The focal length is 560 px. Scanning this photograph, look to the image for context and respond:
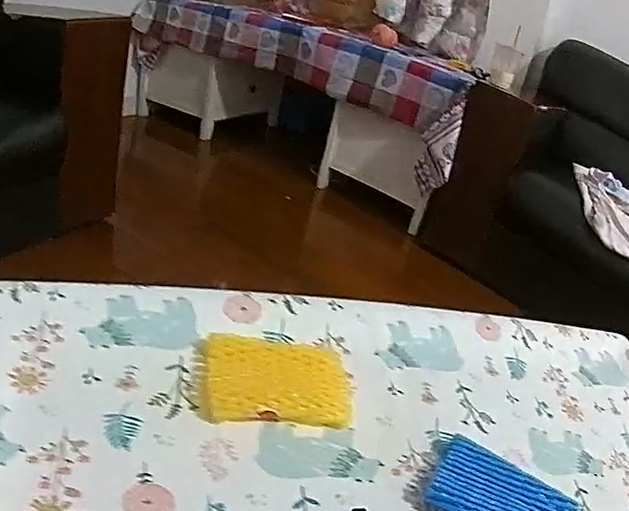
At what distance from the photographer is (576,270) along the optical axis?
1356 millimetres

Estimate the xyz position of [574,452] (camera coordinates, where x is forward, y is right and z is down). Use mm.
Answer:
(324, 177, 118)

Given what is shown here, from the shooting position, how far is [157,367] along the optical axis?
0.29 meters

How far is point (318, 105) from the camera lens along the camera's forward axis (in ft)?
7.57

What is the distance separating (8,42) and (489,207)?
129.8 centimetres

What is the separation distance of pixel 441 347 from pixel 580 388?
0.12m

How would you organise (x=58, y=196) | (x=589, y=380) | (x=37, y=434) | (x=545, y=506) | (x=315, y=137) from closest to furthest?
(x=37, y=434) < (x=545, y=506) < (x=589, y=380) < (x=58, y=196) < (x=315, y=137)

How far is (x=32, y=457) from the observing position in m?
0.22

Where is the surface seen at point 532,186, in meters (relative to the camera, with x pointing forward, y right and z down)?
(1.415, 0.585, -0.207)

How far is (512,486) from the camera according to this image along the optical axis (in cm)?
26.9

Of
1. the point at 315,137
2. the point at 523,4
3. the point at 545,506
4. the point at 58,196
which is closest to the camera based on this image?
the point at 545,506

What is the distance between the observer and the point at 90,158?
1.21 metres

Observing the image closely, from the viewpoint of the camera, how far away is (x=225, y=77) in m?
2.02

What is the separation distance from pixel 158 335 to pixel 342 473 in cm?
13.0

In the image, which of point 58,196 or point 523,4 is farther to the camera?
point 523,4

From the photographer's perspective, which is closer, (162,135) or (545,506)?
(545,506)

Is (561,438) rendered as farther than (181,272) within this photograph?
No

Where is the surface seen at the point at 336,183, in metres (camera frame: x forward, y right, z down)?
(1.980, 0.083, -0.260)

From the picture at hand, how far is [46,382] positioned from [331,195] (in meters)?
1.65

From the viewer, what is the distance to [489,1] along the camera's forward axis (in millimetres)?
1800

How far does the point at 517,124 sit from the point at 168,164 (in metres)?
1.10

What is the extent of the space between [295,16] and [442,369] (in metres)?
1.80

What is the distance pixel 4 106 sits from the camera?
1062 millimetres
